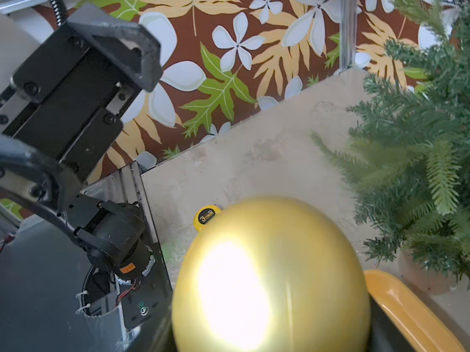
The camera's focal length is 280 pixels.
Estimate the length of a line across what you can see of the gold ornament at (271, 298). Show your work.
Actual span ≈ 5.1 cm
Edges: (173, 298), (368, 298)
Apparent span = 368 − 173 = 195 px
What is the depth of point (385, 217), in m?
0.286
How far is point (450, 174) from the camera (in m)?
0.209
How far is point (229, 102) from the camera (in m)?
0.821
